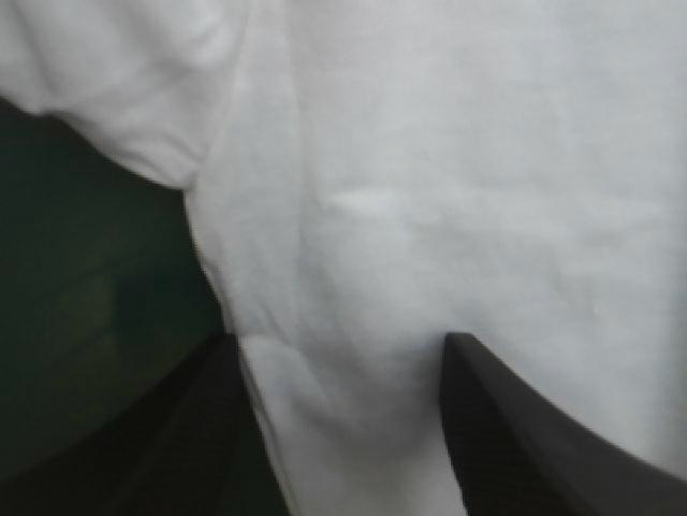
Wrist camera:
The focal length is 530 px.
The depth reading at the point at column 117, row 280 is 12.0 centimetres.
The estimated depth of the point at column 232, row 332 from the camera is 11.9 centimetres.
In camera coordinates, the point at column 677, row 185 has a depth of 11.9 centimetres.
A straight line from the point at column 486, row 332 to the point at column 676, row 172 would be 5.4 centimetres long.
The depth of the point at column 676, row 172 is 11.8 centimetres.
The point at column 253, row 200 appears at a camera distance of 11.7 centimetres.
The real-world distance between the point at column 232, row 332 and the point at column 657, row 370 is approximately 9.9 centimetres.
